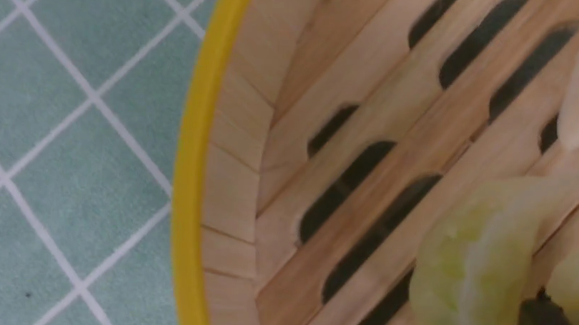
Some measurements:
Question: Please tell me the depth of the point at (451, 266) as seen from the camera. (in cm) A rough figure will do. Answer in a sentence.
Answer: The range from the camera to the point at (451, 266) is 13 cm.

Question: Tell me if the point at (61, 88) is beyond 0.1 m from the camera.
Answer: yes

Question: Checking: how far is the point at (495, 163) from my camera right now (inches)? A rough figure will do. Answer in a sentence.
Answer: Seen from the camera, the point at (495, 163) lies at a depth of 6 in.

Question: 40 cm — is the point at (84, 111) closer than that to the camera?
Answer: yes

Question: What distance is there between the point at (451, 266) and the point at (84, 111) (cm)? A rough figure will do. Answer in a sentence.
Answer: A straight line from the point at (451, 266) to the point at (84, 111) would be 14 cm long.

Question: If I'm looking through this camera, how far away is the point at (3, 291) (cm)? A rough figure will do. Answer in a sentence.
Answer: The point at (3, 291) lies at roughly 21 cm from the camera.

